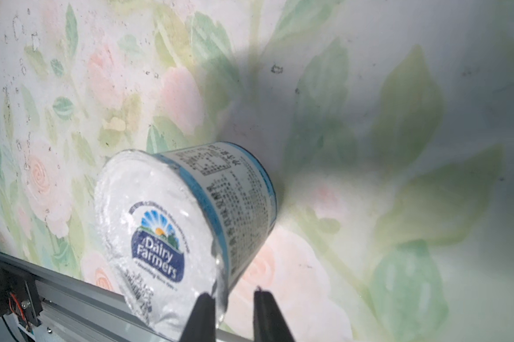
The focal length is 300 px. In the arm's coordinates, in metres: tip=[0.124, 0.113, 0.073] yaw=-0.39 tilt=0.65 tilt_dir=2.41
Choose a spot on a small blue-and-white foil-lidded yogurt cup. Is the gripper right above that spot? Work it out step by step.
Small blue-and-white foil-lidded yogurt cup: pixel (179, 227)
Going straight down, the gripper lands at: (308, 215)
Gap right in the picture ≈ -0.024 m
Gap up in the picture ≈ 0.016 m, ignoring height (the point only appears below the landing spot because of the viewpoint)
Picture right, in the arm's axes = (cos(yaw), sin(yaw)) = (cos(-0.39), sin(-0.39)) = (0.925, -0.380)
Picture up, in the arm's axes = (-sin(yaw), cos(yaw)) = (0.380, 0.925)
Move = gap right · picture right + gap up · picture up = -0.024 · (0.925, -0.380) + 0.016 · (0.380, 0.925) = (-0.016, 0.024) m
New position = tip + move = (0.124, 0.113) + (-0.016, 0.024) = (0.108, 0.137) m
Distance to move = √((-0.016)² + 0.024²) = 0.029 m
Lined up (within 0.02 m)? 0.029 ≥ 0.02, so no
